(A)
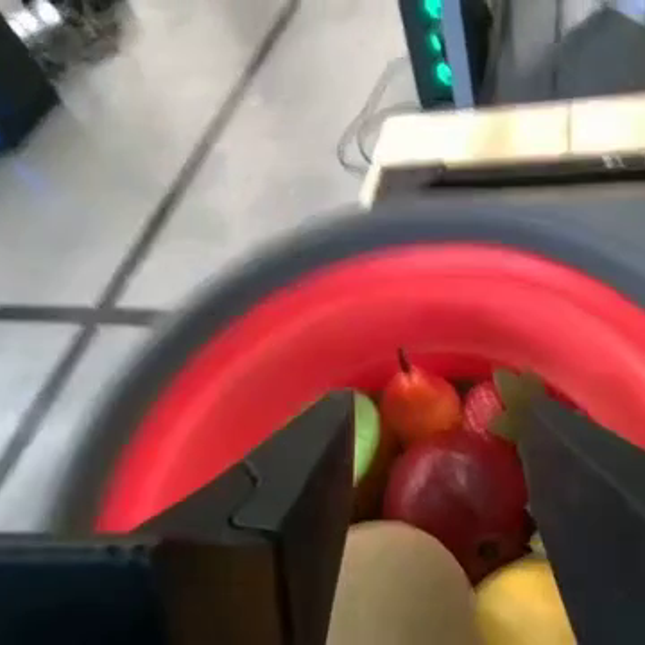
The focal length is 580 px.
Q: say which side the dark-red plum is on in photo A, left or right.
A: Right
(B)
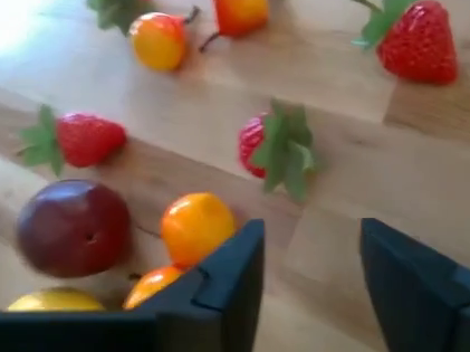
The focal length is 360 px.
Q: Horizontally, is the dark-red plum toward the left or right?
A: Left
